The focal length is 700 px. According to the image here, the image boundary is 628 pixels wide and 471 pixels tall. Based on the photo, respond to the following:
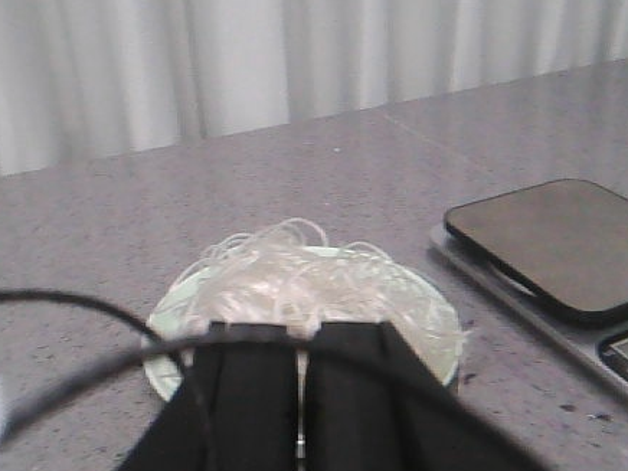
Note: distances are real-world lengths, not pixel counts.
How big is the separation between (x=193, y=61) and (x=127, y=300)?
0.348 m

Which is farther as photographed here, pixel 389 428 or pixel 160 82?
pixel 160 82

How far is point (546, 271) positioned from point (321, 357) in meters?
0.360

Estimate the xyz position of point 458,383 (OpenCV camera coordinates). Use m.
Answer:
(0.080, 0.082, 0.397)

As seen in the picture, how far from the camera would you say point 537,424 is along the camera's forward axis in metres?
0.372

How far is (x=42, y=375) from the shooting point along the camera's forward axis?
1.377 ft

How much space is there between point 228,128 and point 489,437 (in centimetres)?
72.2

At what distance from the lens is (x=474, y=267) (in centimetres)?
46.9

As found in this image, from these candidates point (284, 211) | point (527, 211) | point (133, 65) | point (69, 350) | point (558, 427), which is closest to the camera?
point (558, 427)

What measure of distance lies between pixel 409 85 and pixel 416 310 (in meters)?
0.506

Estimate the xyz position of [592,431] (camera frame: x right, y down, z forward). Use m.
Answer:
(0.141, 0.099, 0.367)

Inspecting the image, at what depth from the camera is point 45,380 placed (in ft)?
1.364

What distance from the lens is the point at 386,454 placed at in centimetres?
8.6

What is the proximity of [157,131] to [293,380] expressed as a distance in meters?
0.668

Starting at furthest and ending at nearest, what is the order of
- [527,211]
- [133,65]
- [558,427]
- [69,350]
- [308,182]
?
[133,65], [308,182], [527,211], [69,350], [558,427]

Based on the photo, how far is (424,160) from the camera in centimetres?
68.3

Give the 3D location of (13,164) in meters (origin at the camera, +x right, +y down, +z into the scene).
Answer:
(-0.293, -0.069, 0.685)

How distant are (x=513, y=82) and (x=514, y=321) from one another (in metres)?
0.518

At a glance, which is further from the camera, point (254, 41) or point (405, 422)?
point (254, 41)

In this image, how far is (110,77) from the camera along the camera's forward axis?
708 millimetres

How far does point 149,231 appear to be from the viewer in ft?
1.885

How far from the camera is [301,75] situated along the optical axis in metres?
0.797

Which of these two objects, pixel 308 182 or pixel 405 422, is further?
pixel 308 182
